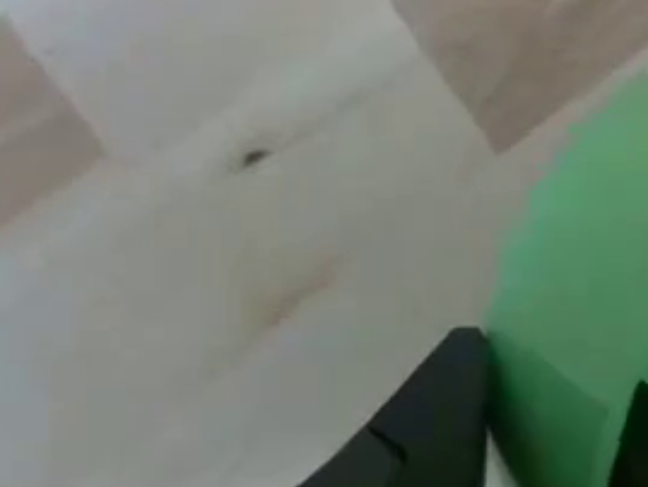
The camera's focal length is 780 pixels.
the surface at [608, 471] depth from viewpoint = 7.1 centimetres
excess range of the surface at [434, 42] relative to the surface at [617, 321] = 11.9 centimetres
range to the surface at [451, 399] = 8.1 centimetres
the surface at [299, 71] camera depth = 18.6 centimetres
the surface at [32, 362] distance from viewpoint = 17.5 centimetres
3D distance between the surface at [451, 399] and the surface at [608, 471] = 1.7 centimetres
